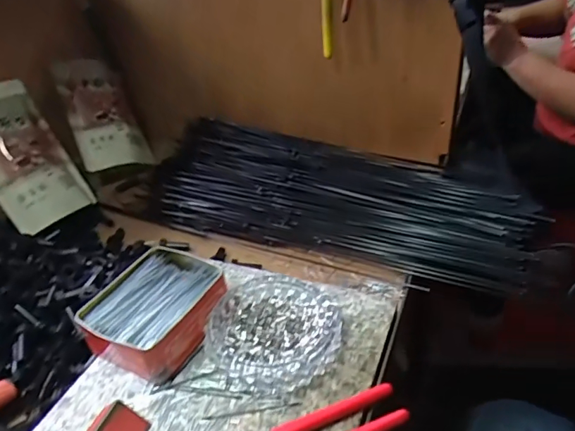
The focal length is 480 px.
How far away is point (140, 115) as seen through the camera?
2.875 ft

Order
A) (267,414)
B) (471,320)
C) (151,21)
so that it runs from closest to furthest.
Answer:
1. (267,414)
2. (151,21)
3. (471,320)

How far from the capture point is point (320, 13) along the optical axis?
2.186 feet

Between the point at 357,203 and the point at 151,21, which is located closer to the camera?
the point at 357,203

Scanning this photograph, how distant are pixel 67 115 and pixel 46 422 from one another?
50.9 centimetres

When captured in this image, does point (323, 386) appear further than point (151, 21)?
No

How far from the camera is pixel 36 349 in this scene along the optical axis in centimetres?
48.4

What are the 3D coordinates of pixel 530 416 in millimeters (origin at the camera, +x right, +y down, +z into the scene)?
(264, 218, 520)

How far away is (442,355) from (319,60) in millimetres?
917

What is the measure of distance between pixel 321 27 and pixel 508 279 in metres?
0.426

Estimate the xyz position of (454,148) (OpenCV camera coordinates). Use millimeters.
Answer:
(273, -110, 785)

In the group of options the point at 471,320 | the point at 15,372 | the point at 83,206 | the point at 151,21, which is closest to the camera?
the point at 15,372

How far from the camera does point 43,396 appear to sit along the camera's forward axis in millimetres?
463

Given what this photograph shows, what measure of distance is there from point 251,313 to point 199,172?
32.2cm

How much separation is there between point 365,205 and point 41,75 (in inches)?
22.14

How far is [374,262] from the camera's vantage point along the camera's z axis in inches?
22.45

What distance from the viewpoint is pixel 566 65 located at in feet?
3.477

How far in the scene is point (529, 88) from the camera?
1.031m

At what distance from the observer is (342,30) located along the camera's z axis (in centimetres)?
67.2

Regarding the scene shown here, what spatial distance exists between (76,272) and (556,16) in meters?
1.417

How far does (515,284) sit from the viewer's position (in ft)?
1.640

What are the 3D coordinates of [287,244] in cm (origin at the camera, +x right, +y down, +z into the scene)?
(0.0, 3.7, 62.1)

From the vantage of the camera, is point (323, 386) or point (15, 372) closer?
point (323, 386)
